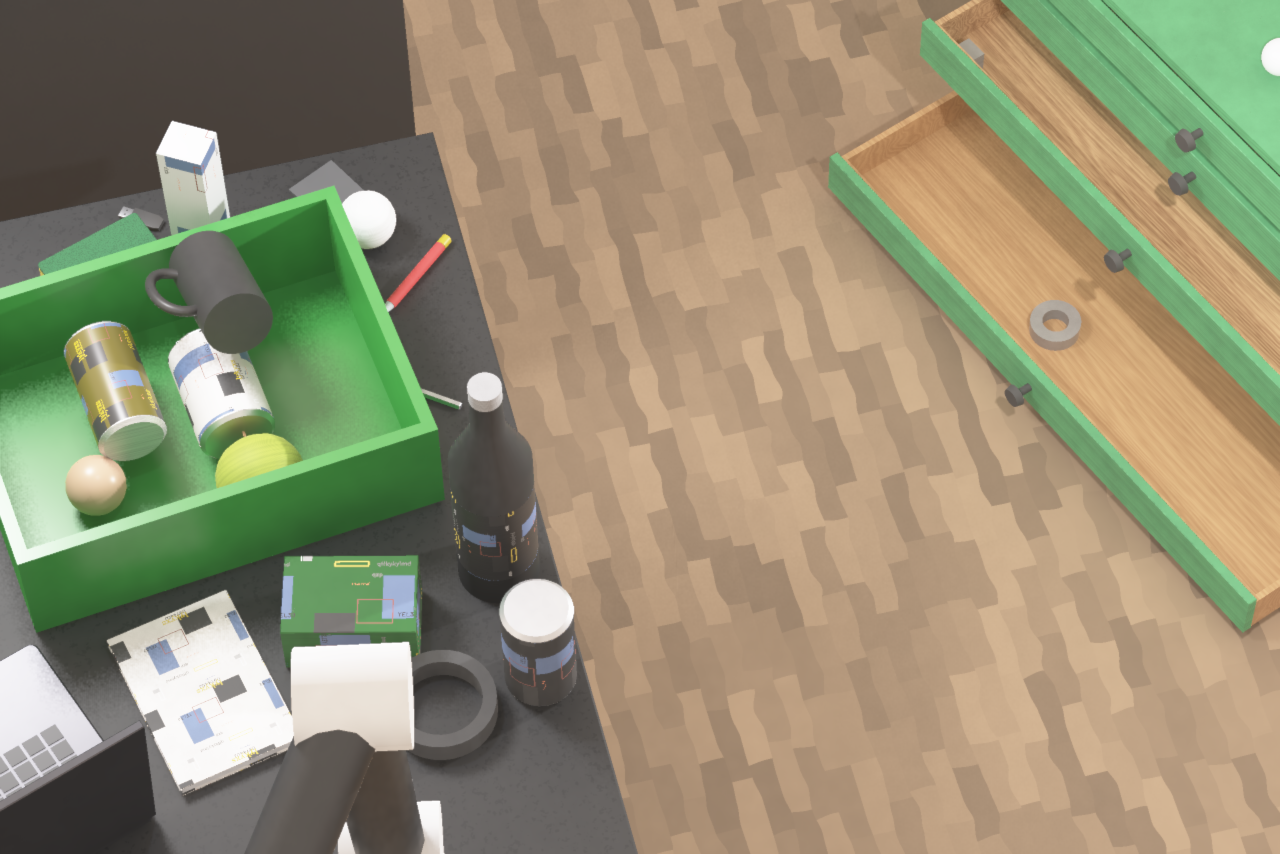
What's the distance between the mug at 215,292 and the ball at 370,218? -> 23 cm
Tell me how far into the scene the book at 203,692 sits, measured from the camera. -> 363 cm
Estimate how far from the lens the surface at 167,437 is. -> 380 cm
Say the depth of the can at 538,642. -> 353 cm
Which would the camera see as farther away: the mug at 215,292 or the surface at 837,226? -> the surface at 837,226
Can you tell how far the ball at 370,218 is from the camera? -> 388 cm
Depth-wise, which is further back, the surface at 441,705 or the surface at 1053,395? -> the surface at 1053,395
